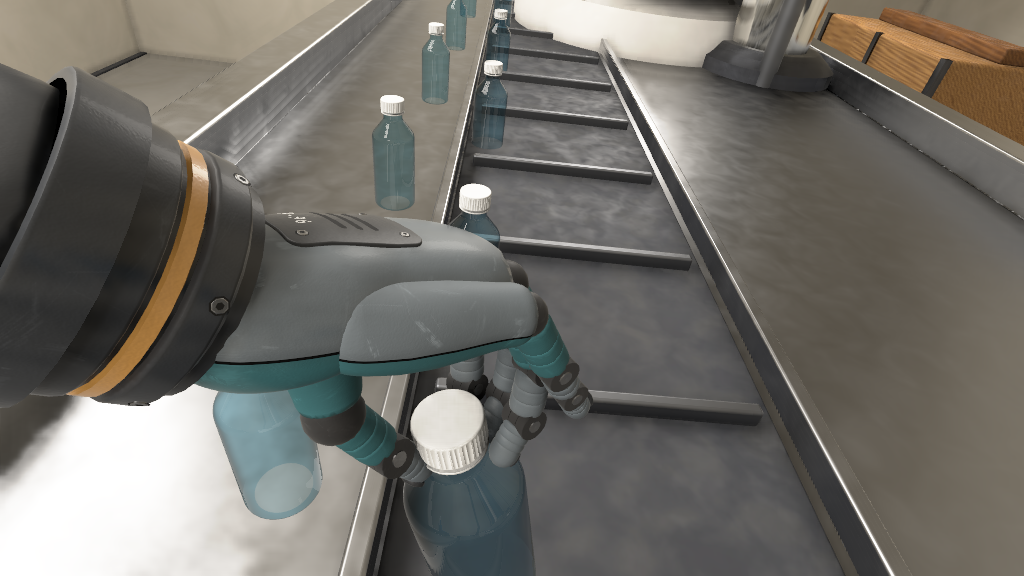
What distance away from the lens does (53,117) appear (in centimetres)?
9.5

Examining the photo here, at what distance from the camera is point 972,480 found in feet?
1.679

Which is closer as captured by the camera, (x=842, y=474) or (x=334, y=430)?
(x=334, y=430)

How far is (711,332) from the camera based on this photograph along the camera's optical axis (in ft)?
2.056

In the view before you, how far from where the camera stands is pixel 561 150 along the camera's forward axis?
3.333ft

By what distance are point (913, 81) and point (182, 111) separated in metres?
2.655

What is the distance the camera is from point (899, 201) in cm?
103.6

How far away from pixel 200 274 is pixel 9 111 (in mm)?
40

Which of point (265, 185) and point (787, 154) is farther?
point (787, 154)

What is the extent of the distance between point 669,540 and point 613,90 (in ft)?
3.952

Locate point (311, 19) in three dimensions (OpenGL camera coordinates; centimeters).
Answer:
(-49.6, 66.5, -129.8)

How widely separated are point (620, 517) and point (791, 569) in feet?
0.441

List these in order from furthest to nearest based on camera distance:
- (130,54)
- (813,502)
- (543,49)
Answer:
(130,54) > (543,49) > (813,502)

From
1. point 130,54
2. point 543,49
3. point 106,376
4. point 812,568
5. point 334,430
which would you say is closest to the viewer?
point 106,376

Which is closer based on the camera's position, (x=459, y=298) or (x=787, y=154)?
(x=459, y=298)

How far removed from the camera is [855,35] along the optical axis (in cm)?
257.9

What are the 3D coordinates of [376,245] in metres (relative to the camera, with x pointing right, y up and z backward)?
(-0.037, 0.011, -0.141)

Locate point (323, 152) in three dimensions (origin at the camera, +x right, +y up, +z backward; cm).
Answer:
(-33.2, 23.9, -92.3)

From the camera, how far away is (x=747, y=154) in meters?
1.148

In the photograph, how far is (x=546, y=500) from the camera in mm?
431

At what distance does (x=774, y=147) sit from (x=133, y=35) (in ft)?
14.281

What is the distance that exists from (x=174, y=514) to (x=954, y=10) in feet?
15.193

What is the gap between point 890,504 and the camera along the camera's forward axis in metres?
0.480
